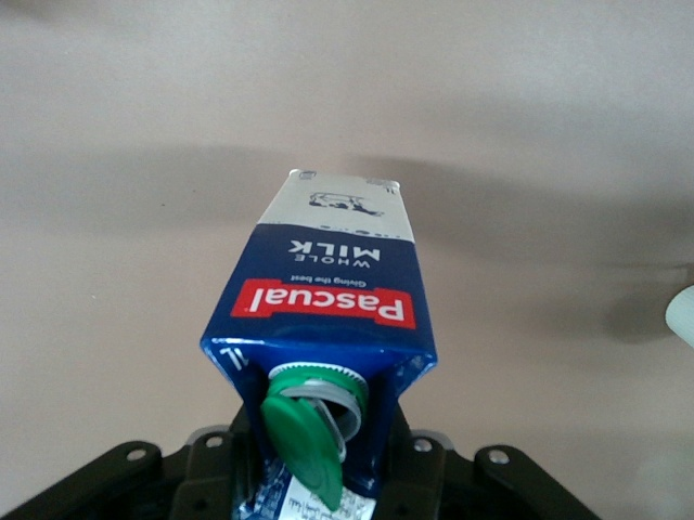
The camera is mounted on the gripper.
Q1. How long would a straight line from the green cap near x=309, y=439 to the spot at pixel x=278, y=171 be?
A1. 368mm

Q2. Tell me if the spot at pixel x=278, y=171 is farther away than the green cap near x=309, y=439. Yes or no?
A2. Yes

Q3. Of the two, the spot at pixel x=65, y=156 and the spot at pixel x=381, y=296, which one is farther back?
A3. The spot at pixel x=65, y=156

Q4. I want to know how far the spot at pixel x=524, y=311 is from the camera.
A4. 526mm

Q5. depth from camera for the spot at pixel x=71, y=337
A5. 528mm

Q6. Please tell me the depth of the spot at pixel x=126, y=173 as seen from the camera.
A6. 441mm

